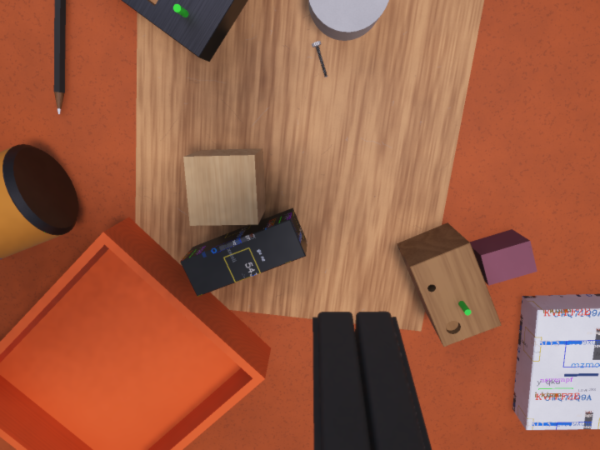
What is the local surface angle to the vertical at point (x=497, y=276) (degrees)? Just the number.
90
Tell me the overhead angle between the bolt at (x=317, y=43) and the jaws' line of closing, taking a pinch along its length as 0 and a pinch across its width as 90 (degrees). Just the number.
72
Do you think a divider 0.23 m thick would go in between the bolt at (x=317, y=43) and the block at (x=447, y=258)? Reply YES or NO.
NO.
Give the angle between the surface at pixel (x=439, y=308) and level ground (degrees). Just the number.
0
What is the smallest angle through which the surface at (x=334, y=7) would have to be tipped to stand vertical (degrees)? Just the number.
90
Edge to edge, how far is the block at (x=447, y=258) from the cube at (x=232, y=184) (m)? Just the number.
0.12
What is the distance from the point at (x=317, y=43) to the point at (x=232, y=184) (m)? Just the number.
0.13
